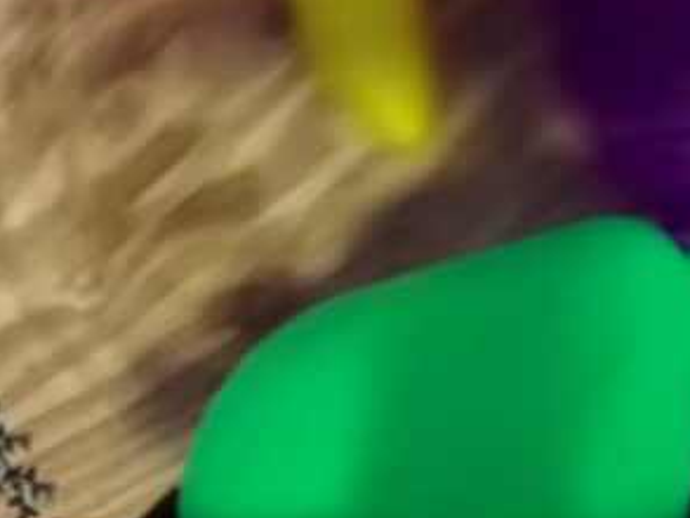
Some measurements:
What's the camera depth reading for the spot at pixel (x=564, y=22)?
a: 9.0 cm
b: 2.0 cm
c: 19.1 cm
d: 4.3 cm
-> c: 19.1 cm
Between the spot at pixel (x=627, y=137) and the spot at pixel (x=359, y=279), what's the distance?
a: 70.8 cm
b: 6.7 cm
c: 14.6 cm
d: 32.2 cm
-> b: 6.7 cm
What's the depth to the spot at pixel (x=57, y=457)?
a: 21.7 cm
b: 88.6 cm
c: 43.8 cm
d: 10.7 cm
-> a: 21.7 cm
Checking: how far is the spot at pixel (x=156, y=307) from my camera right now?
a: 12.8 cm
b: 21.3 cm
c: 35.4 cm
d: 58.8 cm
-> b: 21.3 cm
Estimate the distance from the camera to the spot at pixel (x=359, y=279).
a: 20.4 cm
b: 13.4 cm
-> a: 20.4 cm
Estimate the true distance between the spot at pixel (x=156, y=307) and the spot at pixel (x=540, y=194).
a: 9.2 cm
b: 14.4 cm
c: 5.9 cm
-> a: 9.2 cm
